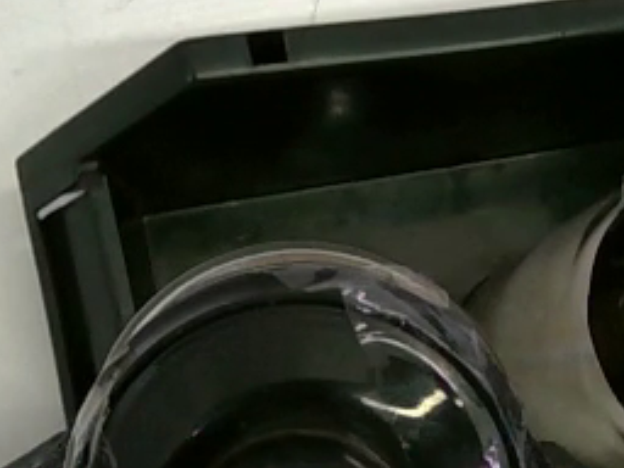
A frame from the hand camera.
Need to know the nearer one: the surface at column 483, row 23 or the surface at column 439, row 340.
The surface at column 439, row 340.

depth from camera for the surface at column 525, row 386
Give it in inches.
About 8.1 inches.

Depth-wise, which is further back, the surface at column 400, row 198 or the surface at column 595, row 464?
The surface at column 400, row 198.

How much distance separates the camera from the surface at column 64, row 374? Give it in inches.
About 8.5 inches.

From where this photo was taken, how far away is the surface at column 118, row 291? Give it in inches.
About 8.3 inches.

